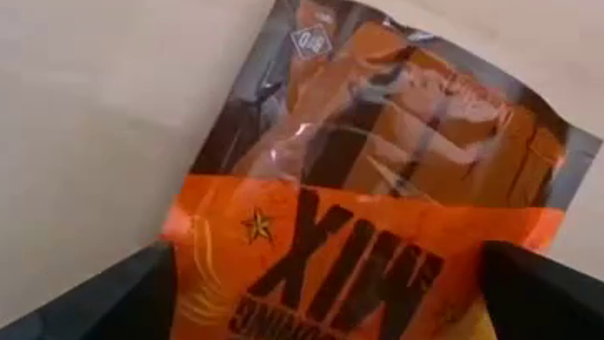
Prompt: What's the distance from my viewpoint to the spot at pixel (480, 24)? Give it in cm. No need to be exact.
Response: Maybe 14 centimeters.

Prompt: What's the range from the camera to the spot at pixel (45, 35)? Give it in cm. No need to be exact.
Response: About 12 centimeters.

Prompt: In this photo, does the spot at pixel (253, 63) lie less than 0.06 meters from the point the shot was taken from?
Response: Nope.

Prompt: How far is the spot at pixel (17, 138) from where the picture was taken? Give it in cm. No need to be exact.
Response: Depth: 12 centimeters.

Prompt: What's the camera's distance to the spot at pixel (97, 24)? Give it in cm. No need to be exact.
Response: Somewhere near 12 centimeters.

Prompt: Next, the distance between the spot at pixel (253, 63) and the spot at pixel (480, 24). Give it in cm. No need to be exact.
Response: That's roughly 6 centimeters.

